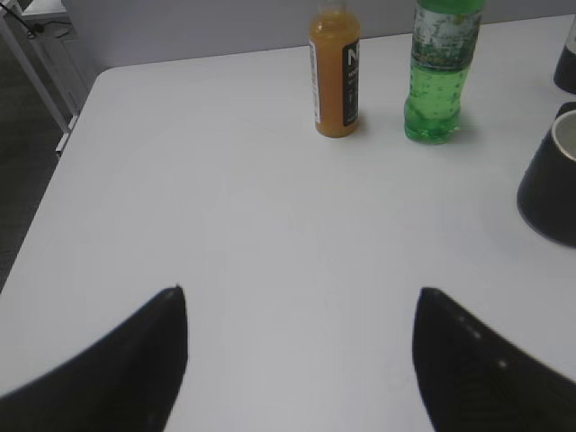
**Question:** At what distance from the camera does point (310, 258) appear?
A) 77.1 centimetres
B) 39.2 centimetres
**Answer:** B

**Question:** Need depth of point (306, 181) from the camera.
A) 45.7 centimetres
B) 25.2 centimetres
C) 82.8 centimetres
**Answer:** A

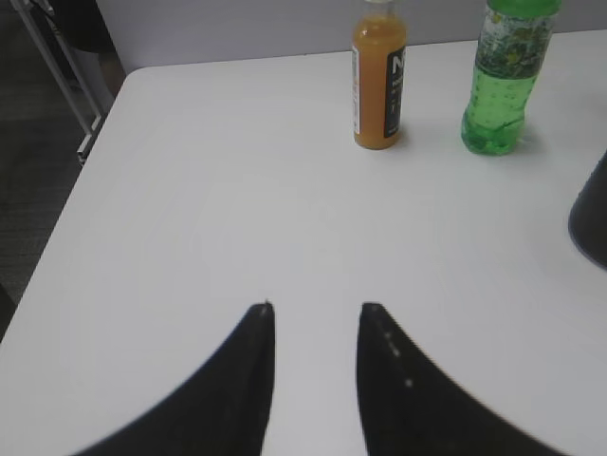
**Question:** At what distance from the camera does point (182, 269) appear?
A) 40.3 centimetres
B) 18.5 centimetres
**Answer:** A

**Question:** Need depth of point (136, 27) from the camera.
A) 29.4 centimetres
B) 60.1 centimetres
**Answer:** B

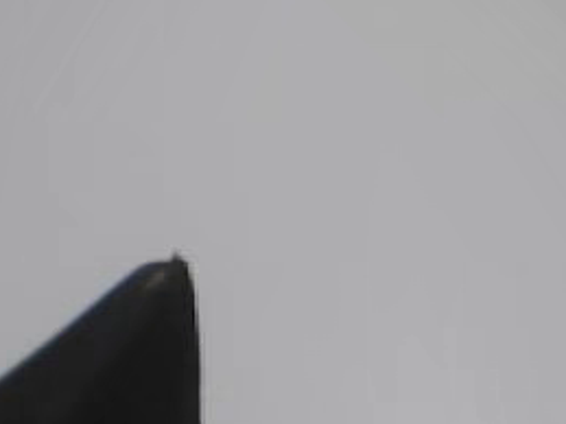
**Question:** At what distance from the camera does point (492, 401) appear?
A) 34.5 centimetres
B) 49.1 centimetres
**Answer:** A

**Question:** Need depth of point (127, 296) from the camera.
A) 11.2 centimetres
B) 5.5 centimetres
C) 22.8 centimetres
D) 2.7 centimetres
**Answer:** A

